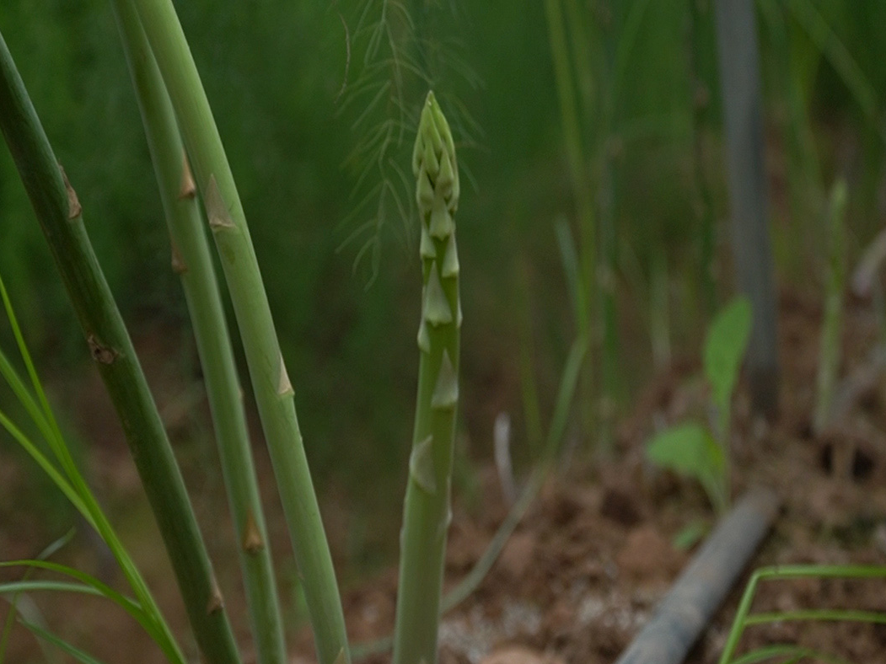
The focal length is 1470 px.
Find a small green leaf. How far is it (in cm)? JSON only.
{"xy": [726, 350], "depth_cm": 61.3}
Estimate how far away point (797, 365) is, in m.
0.810
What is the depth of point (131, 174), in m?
0.737
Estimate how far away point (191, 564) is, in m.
0.401
